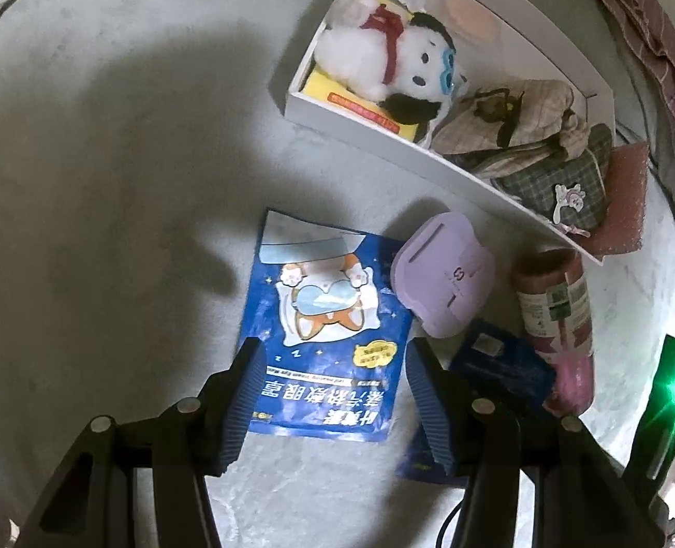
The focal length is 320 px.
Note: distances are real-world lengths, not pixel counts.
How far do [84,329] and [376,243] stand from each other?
177 millimetres

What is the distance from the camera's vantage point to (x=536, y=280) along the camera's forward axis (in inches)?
6.84

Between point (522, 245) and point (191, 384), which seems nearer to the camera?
point (191, 384)

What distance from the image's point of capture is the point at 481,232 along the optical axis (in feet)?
0.640

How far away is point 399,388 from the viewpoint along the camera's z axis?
0.601 ft

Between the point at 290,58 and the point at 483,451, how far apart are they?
21.0 cm

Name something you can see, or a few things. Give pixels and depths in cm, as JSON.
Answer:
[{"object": "lilac case", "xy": [442, 272], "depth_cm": 16.3}, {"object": "white box", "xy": [380, 135], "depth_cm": 14.3}, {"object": "white plush dog", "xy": [390, 55], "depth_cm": 12.2}, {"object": "checked pouch", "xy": [556, 184], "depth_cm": 17.1}]

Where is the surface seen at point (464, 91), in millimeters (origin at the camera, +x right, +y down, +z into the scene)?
(88, -125, 180)

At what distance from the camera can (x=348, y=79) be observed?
13.5 centimetres

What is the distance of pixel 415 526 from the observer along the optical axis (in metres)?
0.191

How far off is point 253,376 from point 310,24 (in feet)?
0.690

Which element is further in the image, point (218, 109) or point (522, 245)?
point (522, 245)

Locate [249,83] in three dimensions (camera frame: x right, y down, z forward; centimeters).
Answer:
(-5.1, -11.1, 15.6)

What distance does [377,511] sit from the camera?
18.2cm

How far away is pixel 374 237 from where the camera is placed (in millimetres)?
176

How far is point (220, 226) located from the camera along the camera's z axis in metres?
0.156

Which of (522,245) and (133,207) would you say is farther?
(522,245)

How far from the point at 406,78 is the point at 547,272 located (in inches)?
5.63
